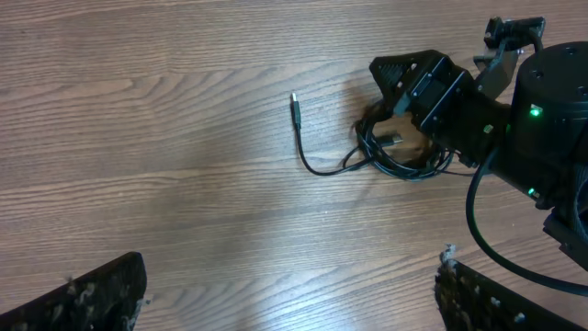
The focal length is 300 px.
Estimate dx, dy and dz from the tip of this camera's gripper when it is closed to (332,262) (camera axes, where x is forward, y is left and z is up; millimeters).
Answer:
(327, -54, -103)

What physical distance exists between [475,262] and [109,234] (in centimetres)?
52.0

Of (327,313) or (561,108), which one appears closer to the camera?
(561,108)

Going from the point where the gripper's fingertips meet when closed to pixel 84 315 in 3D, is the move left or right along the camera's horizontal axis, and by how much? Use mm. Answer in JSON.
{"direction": "left", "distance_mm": 48}

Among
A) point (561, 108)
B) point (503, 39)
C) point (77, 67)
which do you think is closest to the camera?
point (561, 108)

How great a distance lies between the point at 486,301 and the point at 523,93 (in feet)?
0.58

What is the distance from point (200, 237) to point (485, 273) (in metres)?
0.42

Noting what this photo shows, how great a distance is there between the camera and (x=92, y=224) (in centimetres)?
38.8

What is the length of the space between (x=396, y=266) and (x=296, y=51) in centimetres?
33.5

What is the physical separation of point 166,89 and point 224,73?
0.08m

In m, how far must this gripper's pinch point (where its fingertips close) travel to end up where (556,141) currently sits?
0.21

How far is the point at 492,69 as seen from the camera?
0.902 ft

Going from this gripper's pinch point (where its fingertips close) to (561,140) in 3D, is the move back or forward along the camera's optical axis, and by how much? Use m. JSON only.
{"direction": "forward", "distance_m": 0.098}

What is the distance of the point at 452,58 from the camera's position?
1.387ft

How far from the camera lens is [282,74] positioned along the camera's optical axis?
0.40 m

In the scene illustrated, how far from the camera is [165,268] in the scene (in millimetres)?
401

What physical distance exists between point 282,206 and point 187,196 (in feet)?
0.42

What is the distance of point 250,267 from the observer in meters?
0.41

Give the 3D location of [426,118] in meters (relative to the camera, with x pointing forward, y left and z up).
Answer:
(0.278, -0.123, 0.045)

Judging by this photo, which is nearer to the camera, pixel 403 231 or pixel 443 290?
pixel 443 290

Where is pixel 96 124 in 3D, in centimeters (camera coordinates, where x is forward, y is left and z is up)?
(38.2, 25.6, 5.3)

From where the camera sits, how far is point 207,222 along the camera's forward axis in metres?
0.40

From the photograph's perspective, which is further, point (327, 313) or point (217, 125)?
point (327, 313)

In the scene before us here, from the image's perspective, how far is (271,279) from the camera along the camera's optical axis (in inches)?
16.36

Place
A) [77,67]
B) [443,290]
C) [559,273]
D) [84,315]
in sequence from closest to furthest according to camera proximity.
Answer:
[84,315], [443,290], [77,67], [559,273]

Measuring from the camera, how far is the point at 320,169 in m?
0.41

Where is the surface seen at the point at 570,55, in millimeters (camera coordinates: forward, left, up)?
(190, -176, 71)
